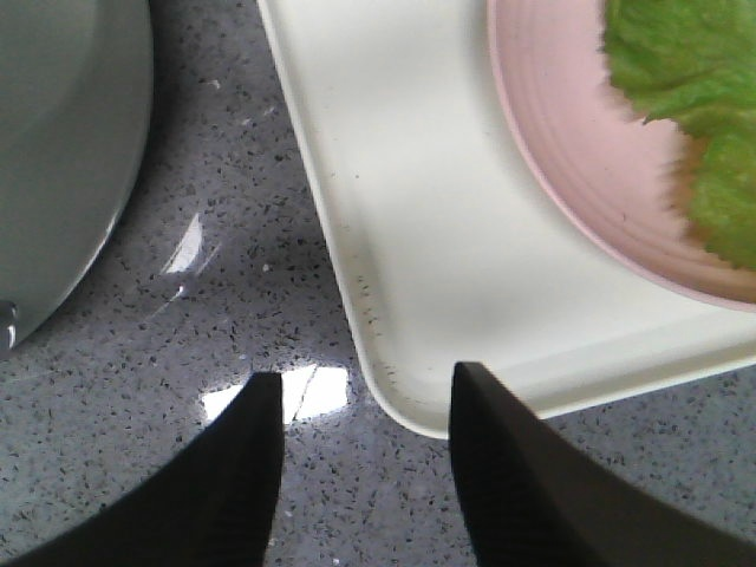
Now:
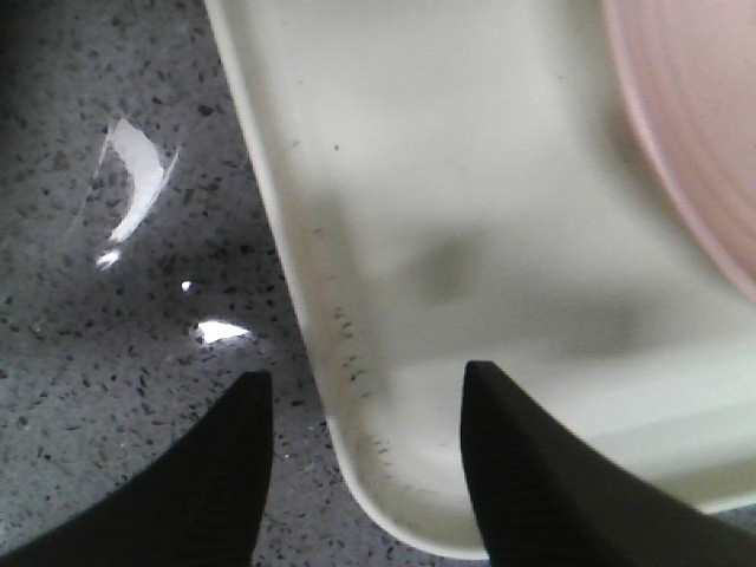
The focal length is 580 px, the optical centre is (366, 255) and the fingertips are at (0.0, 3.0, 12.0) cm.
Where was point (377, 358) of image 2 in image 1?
[385, 312]
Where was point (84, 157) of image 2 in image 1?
[205, 187]
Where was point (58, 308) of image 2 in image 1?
[182, 282]
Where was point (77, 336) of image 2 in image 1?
[193, 300]
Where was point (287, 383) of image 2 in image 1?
[327, 330]
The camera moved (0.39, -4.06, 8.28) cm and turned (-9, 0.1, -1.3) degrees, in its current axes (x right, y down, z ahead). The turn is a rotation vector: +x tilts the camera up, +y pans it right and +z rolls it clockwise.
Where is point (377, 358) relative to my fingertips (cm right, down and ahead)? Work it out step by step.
Match in image 1: (385, 312)
Lens distortion: small
With the camera's turn undone = (385, 312) rotated by (9, -0.1, 1.3) degrees = (384, 221)
Disparity in y = 221 − 358 = -137 px
Pixels from centre = 221 − 255 = -34 px
Depth = (focal length × move down − pixels from centre × move ahead) / disparity = (580 × (-4.06) − (-34) × 8.28) / (-137) = (-2354.8 − (-281.52)) / (-137) = -2073.28 / (-137) = 15.1 cm
Right of the camera = (x − centre x) × depth / focal length = (377 − 366) × 15.1 / 580 = 0.3 cm
Down from the camera = (y − centre y) × depth / focal length = (358 − 255) × 15.1 / 580 = 2.7 cm
From the fingertips = (right, down, depth) − fingertips = (0.3, 2.7, 15.1) − (0.0, 3.0, 12.0) = (0.3, -0.3, 3.1) cm
Between the fingers? no
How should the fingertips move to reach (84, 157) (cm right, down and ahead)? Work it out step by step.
Match in image 1: (205, 187)
Lens distortion: small
With the camera's turn undone = (205, 187) rotated by (9, -0.1, 1.3) degrees = (201, 88)
Disparity in x = 201 − 84 = 117 px
Pixels from centre = 201 − 366 = -165 px
Depth = (focal length × move right − pixels from centre × move ahead) / disparity = (580 × 0.39 − (-165) × 8.28) / 117 = (226.2 − (-1366.2)) / 117 = 1592.4 / 117 = 13.6 cm
Right of the camera = (x − centre x) × depth / focal length = (84 − 366) × 13.6 / 580 = -6.6 cm
Down from the camera = (y − centre y) × depth / focal length = (157 − 255) × 13.6 / 580 = -2.3 cm
From the fingertips = (right, down, depth) − fingertips = (-6.6, -2.3, 13.6) − (0.0, 3.0, 12.0) = (-6.6, -5.3, 1.6) cm
Between the fingers? no
